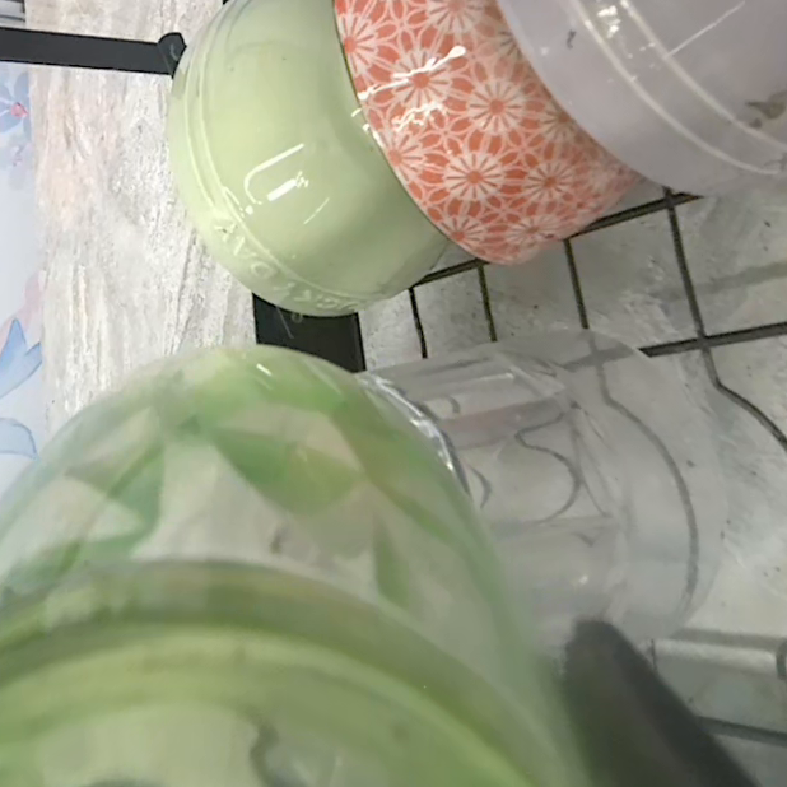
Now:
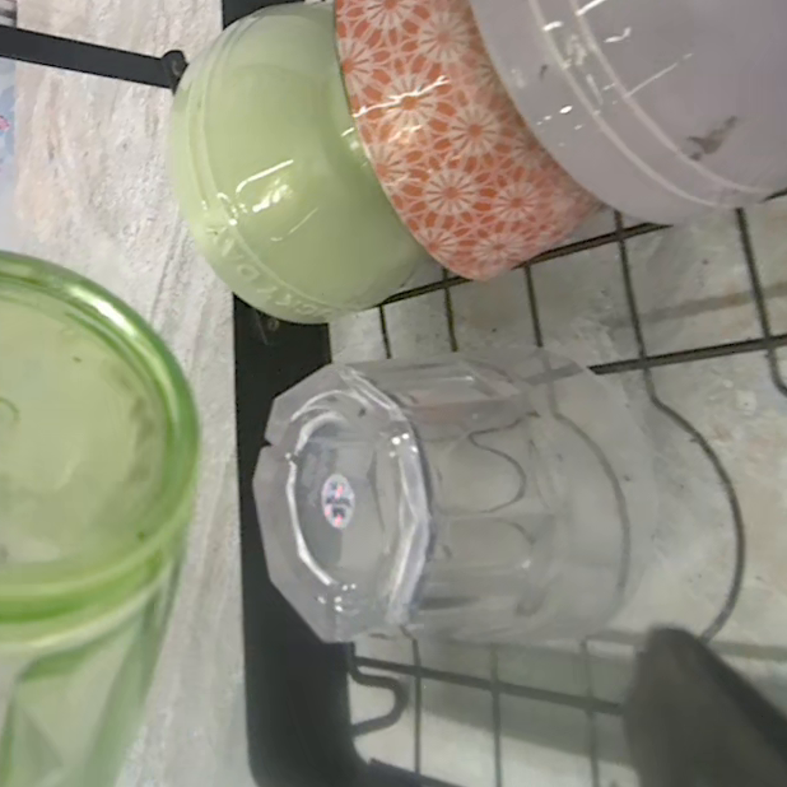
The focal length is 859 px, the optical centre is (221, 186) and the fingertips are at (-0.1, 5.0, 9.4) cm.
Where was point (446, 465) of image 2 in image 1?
[494, 470]
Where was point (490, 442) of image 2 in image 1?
[539, 440]
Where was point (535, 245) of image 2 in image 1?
[573, 223]
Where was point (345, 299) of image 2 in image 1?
[370, 290]
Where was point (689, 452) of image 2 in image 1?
[759, 436]
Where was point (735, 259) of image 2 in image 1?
out of view
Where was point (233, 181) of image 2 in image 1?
[239, 172]
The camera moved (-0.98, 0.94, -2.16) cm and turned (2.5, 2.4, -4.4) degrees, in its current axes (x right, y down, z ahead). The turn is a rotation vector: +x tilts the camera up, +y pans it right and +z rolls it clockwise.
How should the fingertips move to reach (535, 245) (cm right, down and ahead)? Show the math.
Match in image 1: (573, 223)
Lens distortion: small
With the camera's turn undone = (573, 223) rotated by (-2.5, -2.4, 4.4) degrees = (528, 285)
Parallax in y = 285 - 245 = 40 px
Pixels from centre = 285 - 186 = 99 px
Depth = (focal length · move down - pixels from centre · move ahead) / parallax = (859 · 0.94 - 99 · (-2.16)) / 40 = (807.46 - (-213.84)) / 40 = 1021.3 / 40 = 25.5 cm
Right of the camera ≈ 9.4 cm
Down from the camera ≈ 1.6 cm
From the fingertips = (right, down, depth) - fingertips = (9.4, 1.6, 25.5) - (-0.1, 5.0, 9.4) = (9.5, -3.4, 16.1) cm
Would closing now pinch that exact spot? no
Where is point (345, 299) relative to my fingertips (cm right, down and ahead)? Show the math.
Match in image 1: (370, 290)
Lens distortion: small
With the camera's turn undone = (370, 290) rotated by (-2.5, -2.4, 4.4) degrees = (324, 337)
Parallax in y = 337 - 299 = 38 px
Pixels from centre = 337 - 186 = 151 px
Depth = (focal length · move down - pixels from centre · move ahead) / parallax = (859 · 0.94 - 151 · (-2.16)) / 38 = (807.46 - (-326.16)) / 38 = 1133.62 / 38 = 29.8 cm
Right of the camera ≈ 4.3 cm
Down from the camera ≈ 3.7 cm
From the fingertips = (right, down, depth) - fingertips = (4.3, 3.7, 29.8) - (-0.1, 5.0, 9.4) = (4.4, -1.3, 20.4) cm
Would closing now pinch that exact spot? no
